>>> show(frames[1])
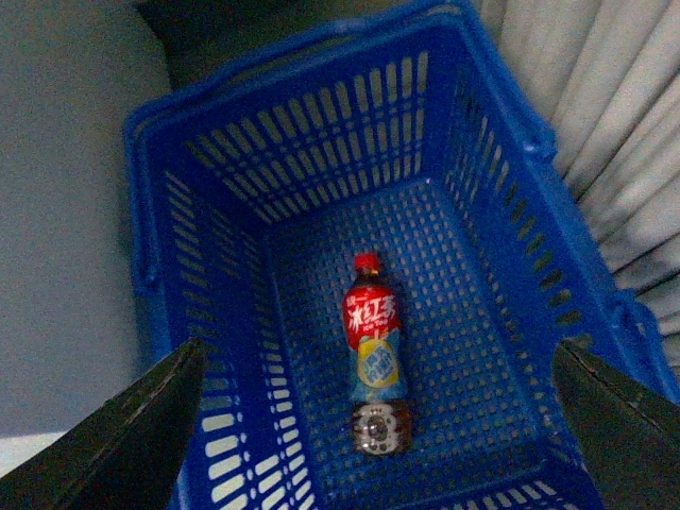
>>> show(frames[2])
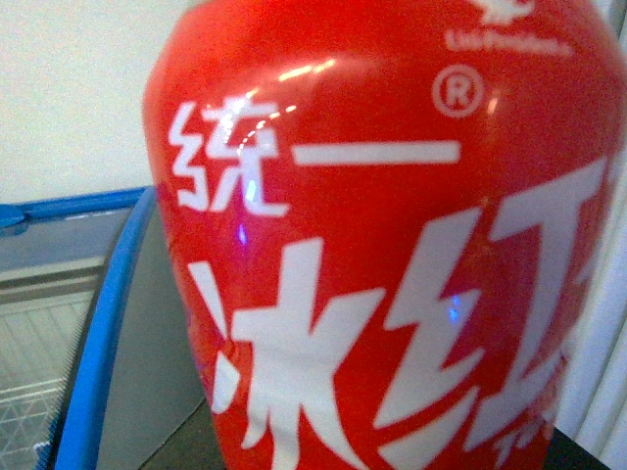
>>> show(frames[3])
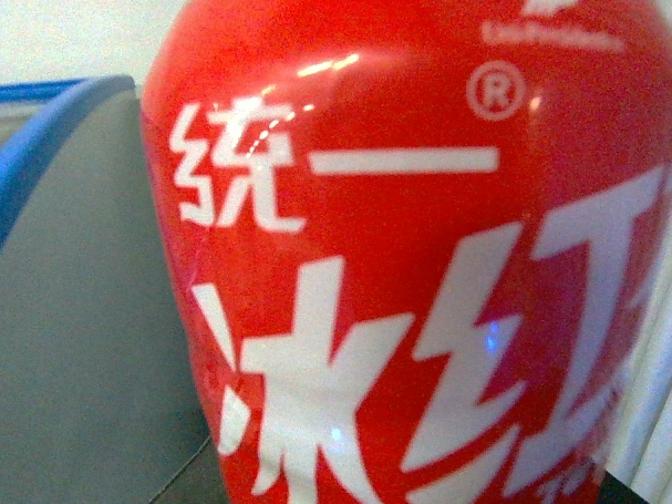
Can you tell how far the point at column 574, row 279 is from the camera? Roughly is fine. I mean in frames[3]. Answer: approx. 8 cm
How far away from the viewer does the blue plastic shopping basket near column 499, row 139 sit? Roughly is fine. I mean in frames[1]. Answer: approx. 33 cm
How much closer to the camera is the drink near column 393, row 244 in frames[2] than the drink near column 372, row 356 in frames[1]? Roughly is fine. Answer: 38 cm
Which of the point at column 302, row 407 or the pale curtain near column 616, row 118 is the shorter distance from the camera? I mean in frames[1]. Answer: the pale curtain near column 616, row 118
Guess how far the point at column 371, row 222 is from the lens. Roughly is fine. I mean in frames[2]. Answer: approx. 8 cm
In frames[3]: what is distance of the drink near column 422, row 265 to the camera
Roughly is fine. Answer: approx. 7 cm
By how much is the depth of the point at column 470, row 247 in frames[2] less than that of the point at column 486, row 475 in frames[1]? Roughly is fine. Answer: 36 cm
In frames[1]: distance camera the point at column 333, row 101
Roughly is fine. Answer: approx. 41 cm
